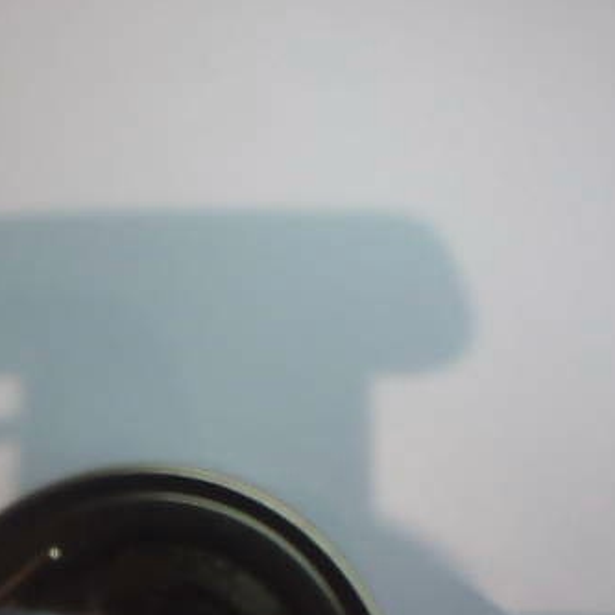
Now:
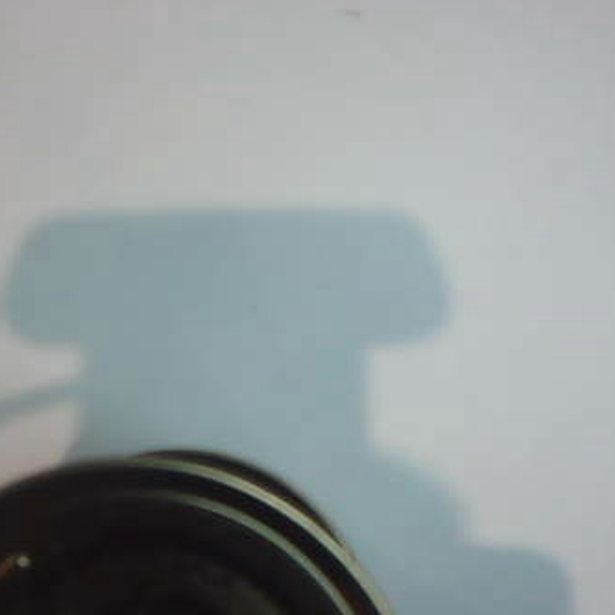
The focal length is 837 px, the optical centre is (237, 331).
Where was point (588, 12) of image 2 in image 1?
out of view
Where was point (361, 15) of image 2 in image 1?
out of view
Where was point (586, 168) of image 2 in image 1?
out of view
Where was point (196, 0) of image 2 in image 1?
out of view
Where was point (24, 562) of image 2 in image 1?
on the gripper
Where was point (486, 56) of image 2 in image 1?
out of view
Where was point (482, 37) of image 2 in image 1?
out of view
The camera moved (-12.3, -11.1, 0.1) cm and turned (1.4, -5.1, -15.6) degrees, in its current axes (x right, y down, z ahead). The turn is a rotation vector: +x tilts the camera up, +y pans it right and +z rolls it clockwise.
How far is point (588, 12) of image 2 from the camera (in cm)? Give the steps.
Same point in image 1: out of view, so can't triangulate
Depth by eye ≈ 17.4 cm
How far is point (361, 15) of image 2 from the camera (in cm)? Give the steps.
Same point in image 1: out of view, so can't triangulate
Depth by eye ≈ 17.8 cm
